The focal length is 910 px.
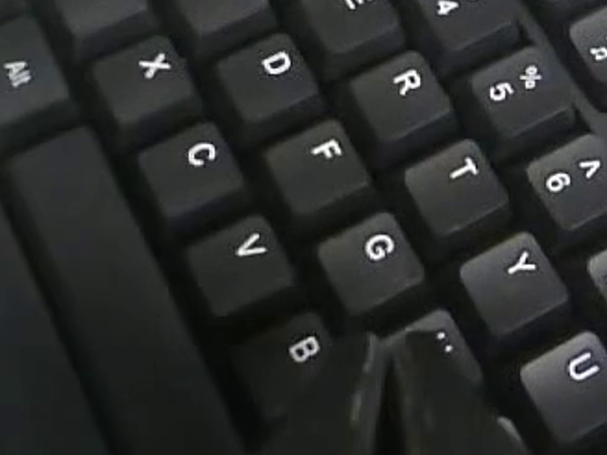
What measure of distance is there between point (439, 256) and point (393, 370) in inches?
1.95

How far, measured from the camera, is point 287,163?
0.153 m

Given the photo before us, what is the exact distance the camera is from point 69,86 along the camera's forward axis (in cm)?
16.2

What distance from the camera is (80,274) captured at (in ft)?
0.494

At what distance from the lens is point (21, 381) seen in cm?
14.9

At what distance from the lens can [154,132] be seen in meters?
0.158

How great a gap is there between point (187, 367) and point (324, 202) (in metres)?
0.034

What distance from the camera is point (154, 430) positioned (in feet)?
0.469

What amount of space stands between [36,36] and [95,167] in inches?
1.08

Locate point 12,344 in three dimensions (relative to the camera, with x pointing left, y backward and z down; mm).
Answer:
(46, -151, 19)

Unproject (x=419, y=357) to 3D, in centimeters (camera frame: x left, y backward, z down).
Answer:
(-1.3, -10.6, 1.5)

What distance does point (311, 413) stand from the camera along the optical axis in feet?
0.304

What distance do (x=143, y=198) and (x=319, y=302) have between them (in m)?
0.034

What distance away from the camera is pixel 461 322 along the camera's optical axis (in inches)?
5.75

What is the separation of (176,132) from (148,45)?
0.017 m

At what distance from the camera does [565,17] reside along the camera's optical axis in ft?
0.526

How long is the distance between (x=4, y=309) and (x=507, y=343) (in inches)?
3.19

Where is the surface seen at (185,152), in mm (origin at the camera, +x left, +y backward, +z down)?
(20, -155, -13)
